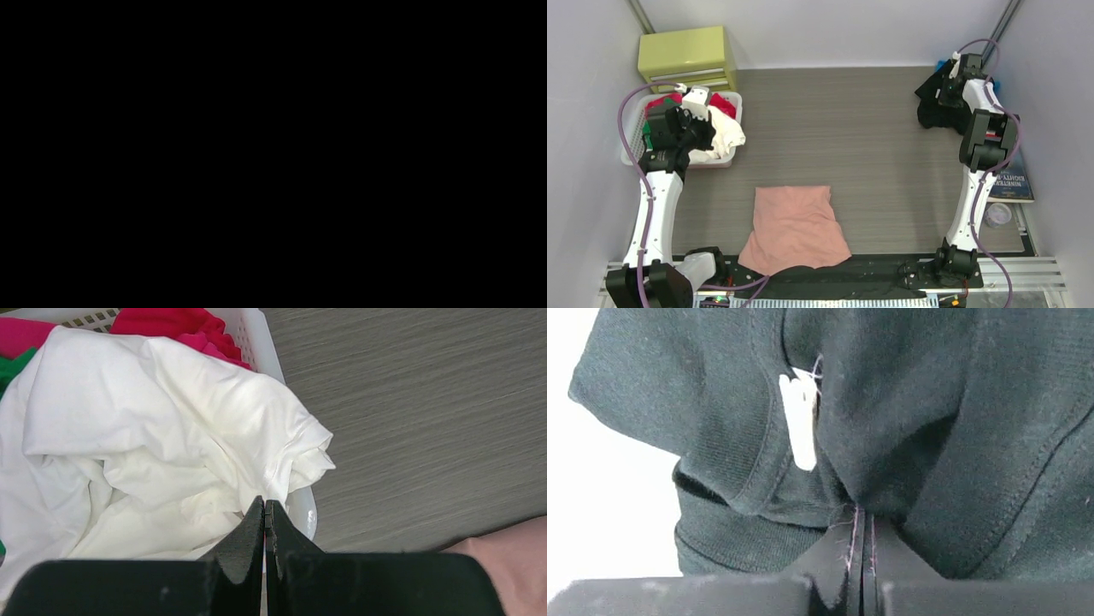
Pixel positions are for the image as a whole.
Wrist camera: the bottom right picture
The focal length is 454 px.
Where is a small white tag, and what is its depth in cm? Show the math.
Pixel: (801, 415)
Edge pixels: (794, 368), (813, 467)
Size in pixels = √((813 - 794)² + (467 - 368)²) = 101 px
Real size ≈ 2.9 cm
Distance from the camera = focal length × real size / size in pixels = 454 × 2.9 / 101 = 13.0 cm
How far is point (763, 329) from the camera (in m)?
0.12
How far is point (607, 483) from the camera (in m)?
0.17
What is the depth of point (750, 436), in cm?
13.8
